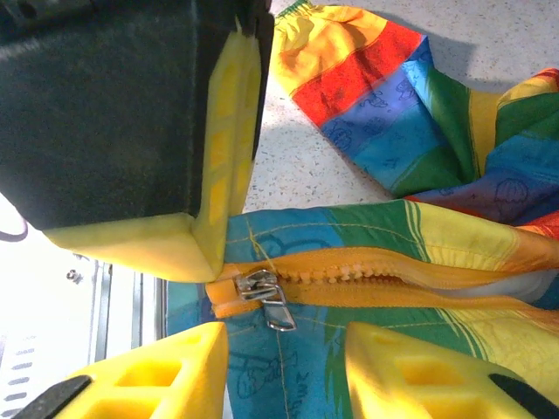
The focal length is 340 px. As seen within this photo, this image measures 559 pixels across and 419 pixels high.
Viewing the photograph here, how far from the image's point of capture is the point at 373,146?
0.330 m

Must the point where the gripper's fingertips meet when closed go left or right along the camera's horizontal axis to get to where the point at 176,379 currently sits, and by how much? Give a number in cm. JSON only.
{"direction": "left", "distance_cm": 2.1}

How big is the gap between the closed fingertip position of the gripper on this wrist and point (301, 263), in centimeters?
2.2

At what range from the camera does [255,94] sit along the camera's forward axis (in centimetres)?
9.4

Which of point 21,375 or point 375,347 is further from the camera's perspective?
point 21,375

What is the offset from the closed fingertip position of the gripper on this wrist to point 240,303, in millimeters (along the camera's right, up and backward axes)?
(-13, 8, -6)

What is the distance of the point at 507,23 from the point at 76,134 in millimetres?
514

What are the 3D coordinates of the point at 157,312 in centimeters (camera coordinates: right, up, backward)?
(-10.3, -8.4, -28.5)

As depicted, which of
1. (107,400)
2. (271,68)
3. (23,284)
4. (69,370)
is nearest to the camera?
(107,400)

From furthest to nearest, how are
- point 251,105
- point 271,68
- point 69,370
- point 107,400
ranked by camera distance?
point 271,68 → point 69,370 → point 251,105 → point 107,400

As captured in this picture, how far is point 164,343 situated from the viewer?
0.255 ft

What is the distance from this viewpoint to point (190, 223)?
65 millimetres

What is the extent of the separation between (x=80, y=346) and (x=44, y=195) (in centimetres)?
27.1

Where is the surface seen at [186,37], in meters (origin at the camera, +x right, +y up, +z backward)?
(-0.014, 0.026, -0.050)

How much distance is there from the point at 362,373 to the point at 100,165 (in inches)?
2.69

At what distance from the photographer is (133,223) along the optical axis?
0.209ft

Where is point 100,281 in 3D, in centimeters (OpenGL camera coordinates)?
(-16.2, -6.2, -30.5)

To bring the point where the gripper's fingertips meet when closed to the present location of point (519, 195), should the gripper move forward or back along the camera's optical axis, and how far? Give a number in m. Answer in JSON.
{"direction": "forward", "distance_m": 0.175}

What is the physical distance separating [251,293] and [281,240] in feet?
0.057

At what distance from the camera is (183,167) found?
0.058m

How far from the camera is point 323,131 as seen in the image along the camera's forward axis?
35.4 centimetres

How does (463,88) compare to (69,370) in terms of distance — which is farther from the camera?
(463,88)

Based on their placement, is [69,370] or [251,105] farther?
[69,370]

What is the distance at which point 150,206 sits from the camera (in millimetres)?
62

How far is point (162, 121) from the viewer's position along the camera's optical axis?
5.4 cm

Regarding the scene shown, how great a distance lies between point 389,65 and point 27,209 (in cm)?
41.2
